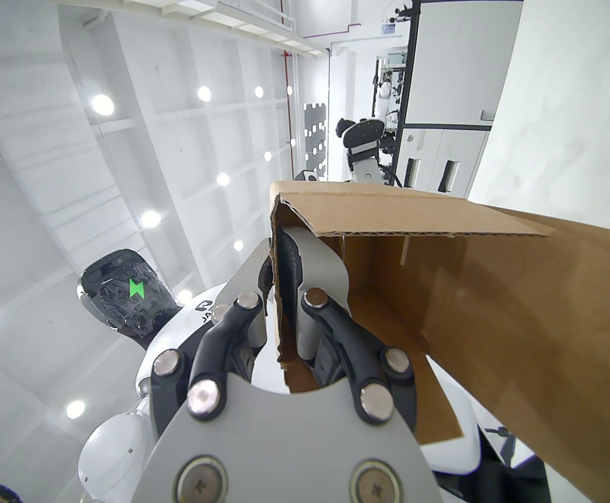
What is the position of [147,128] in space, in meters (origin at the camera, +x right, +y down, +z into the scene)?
(-2.289, -1.816, 3.457)

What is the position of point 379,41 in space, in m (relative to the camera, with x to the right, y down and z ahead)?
(2.377, -5.704, 5.987)

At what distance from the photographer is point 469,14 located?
57.0cm

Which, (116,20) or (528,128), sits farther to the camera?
(116,20)

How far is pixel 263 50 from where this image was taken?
5817 mm

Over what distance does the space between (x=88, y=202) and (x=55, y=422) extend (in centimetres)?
314.7

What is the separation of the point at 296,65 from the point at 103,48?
5736 millimetres

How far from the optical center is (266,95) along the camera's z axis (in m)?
6.110

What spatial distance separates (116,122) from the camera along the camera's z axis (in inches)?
130.23

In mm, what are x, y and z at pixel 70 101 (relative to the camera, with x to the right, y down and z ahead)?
(-2891, -1868, 2731)

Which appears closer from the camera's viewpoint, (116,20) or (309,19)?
(116,20)

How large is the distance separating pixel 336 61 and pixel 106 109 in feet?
21.136

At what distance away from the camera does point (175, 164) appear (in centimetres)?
402.7

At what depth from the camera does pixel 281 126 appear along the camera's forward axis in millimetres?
7034

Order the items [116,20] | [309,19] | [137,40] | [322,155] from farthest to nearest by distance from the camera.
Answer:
[322,155] > [309,19] > [137,40] > [116,20]

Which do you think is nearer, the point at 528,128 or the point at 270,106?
the point at 528,128

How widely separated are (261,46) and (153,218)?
537.4cm

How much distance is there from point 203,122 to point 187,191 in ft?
4.806

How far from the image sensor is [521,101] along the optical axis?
0.389 m

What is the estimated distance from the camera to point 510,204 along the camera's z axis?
1.293 feet

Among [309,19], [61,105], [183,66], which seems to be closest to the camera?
[61,105]

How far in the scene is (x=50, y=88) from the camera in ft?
8.298

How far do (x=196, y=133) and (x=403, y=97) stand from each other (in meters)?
4.586
